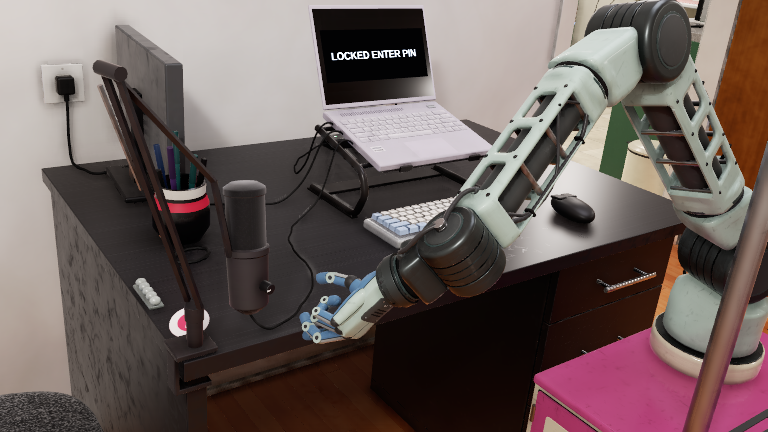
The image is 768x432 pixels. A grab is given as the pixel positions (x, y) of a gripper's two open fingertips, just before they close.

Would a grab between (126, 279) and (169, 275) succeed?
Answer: No

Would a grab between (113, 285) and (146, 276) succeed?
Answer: No

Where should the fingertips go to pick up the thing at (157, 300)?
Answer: [[133, 298], [159, 293]]

